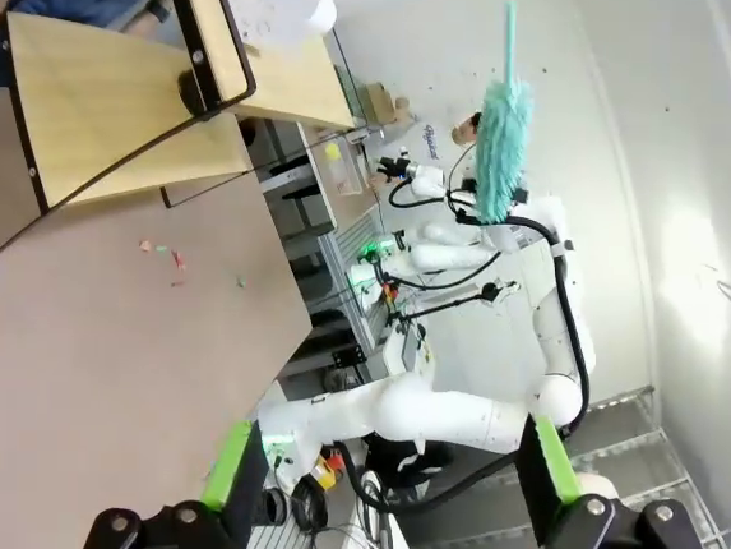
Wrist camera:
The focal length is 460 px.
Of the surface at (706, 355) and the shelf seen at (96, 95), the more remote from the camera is the surface at (706, 355).
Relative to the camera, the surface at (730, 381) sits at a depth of 2.15 m.
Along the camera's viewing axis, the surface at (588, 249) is 3.46 m out.
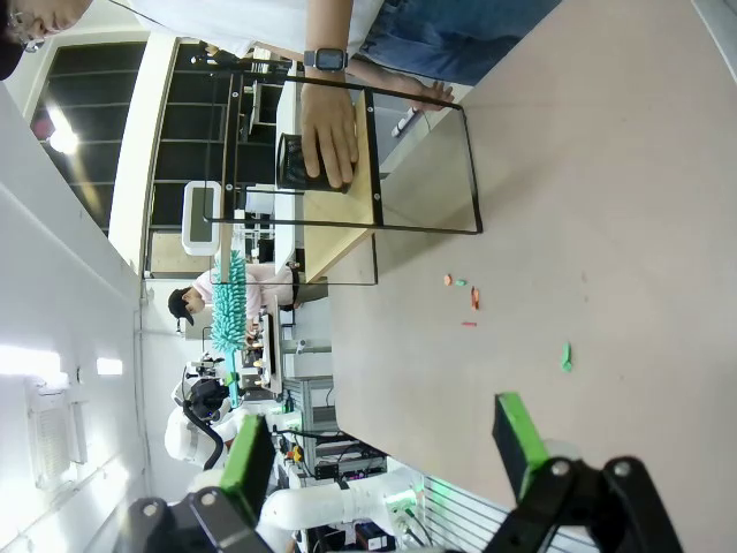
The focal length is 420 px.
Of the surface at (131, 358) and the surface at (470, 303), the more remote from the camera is the surface at (131, 358).
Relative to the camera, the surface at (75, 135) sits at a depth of 4.44 m.
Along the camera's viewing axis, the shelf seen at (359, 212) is 0.54 m out.
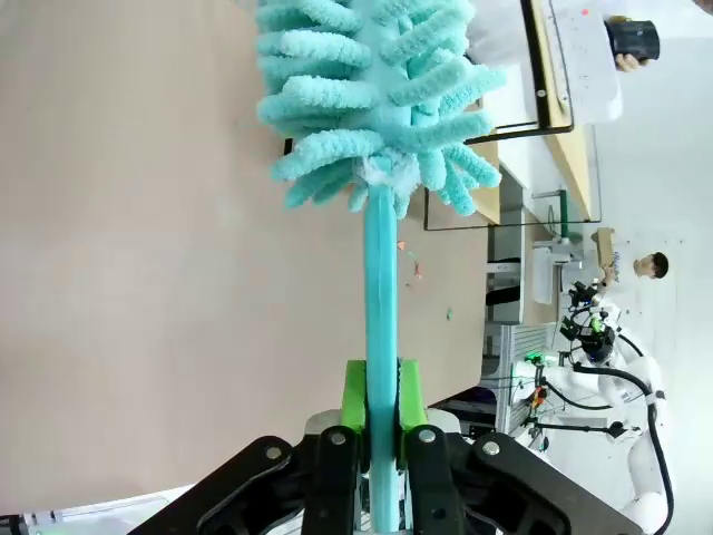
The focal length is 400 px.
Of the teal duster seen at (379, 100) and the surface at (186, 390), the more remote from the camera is the surface at (186, 390).
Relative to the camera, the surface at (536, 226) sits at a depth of 2.07 m.
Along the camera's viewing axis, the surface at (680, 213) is 2.66 m out.
